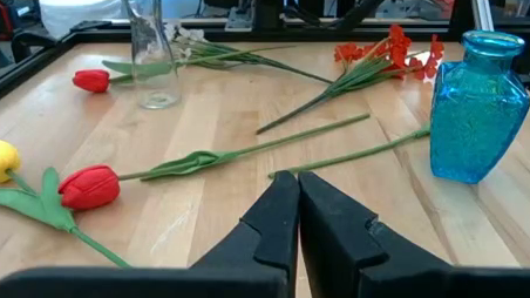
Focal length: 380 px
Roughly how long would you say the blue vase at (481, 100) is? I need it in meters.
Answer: 0.135 meters
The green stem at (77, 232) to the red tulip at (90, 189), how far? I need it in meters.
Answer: 0.038 meters
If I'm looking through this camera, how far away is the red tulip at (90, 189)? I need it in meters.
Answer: 0.311 meters
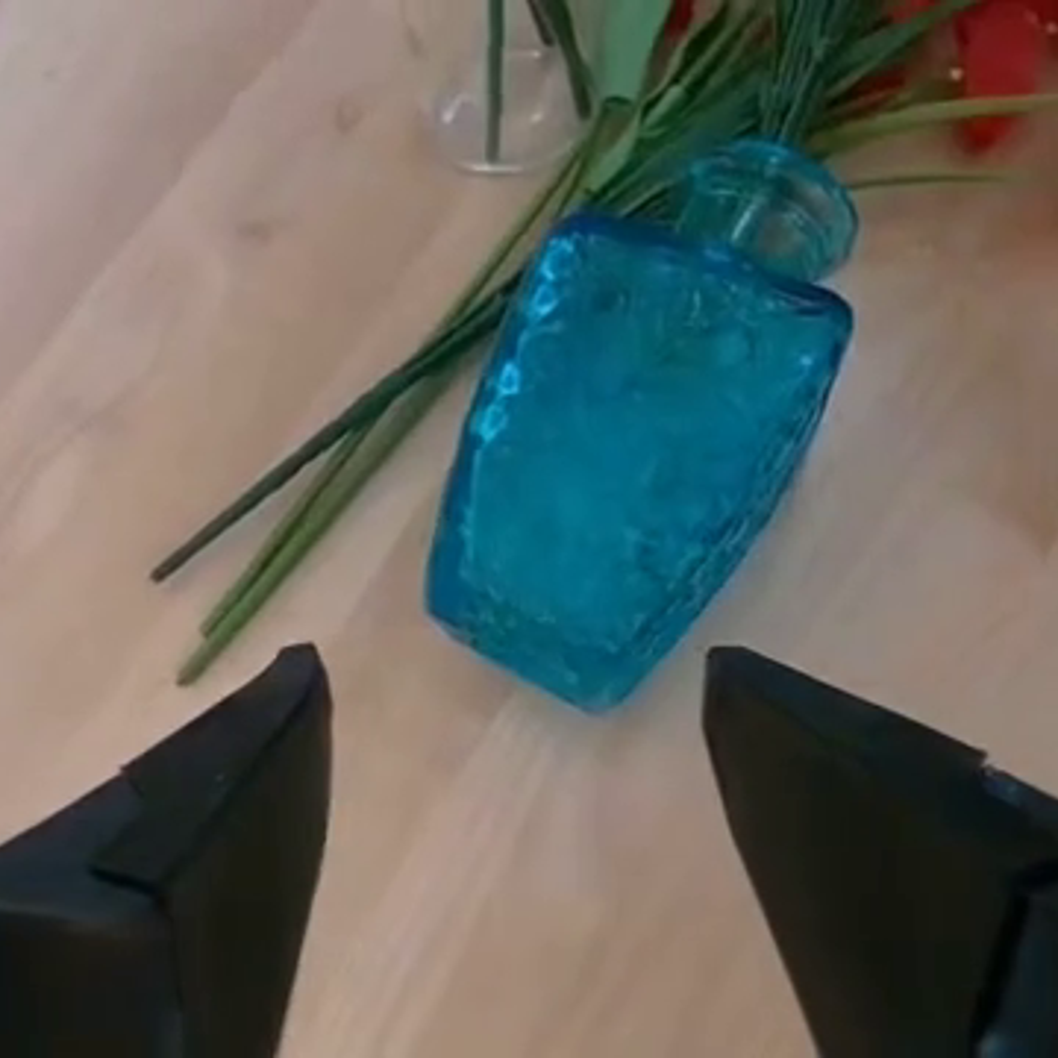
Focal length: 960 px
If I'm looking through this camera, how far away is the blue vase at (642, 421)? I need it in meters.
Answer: 0.188 meters
